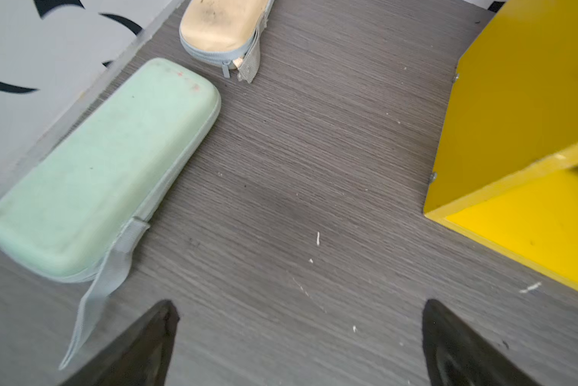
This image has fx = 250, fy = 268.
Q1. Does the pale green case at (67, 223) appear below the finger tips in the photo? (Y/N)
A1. N

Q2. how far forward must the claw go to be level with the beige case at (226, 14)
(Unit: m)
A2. 0.219 metres

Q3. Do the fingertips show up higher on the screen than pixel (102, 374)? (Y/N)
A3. Y

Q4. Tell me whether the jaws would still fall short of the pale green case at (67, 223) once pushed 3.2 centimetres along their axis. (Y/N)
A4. Y

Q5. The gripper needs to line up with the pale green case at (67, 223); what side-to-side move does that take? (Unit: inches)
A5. left: 5.7 inches

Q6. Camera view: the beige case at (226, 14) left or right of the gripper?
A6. left

